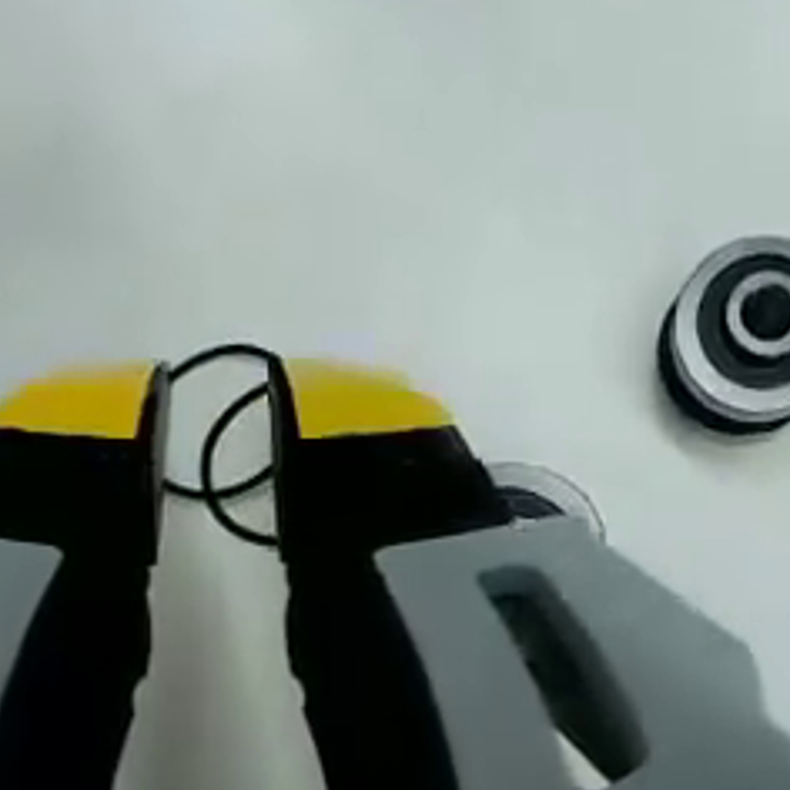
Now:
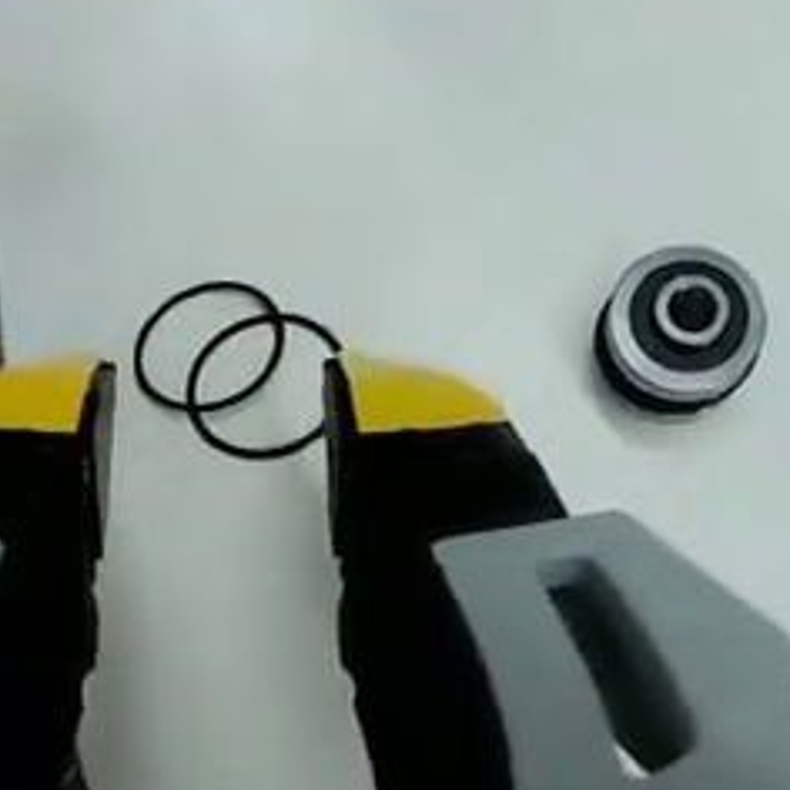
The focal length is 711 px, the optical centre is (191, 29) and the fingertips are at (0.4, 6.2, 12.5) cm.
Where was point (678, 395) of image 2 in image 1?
[757, 414]
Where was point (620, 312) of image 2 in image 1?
[687, 323]
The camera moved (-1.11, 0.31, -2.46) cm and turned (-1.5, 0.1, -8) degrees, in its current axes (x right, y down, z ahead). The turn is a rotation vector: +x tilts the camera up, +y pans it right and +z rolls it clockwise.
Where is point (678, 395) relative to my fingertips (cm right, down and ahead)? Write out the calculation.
Match in image 1: (757, 414)
Lens distortion: too large to triangulate
Estimated depth ≈ 11.3 cm
Right of the camera ≈ 10.7 cm
Down from the camera ≈ 8.0 cm
Offset = (right, down, depth) − fingertips = (10.7, 8.0, 11.3) − (0.4, 6.2, 12.5) = (10.3, 1.8, -1.2) cm
Between the fingers? no
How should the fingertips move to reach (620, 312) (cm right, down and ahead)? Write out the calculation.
Match in image 1: (687, 323)
Lens distortion: too large to triangulate
Estimated depth ≈ 13.3 cm
Right of the camera ≈ 9.9 cm
Down from the camera ≈ 6.6 cm
Offset = (right, down, depth) − fingertips = (9.9, 6.6, 13.3) − (0.4, 6.2, 12.5) = (9.5, 0.4, 0.8) cm
Between the fingers? no
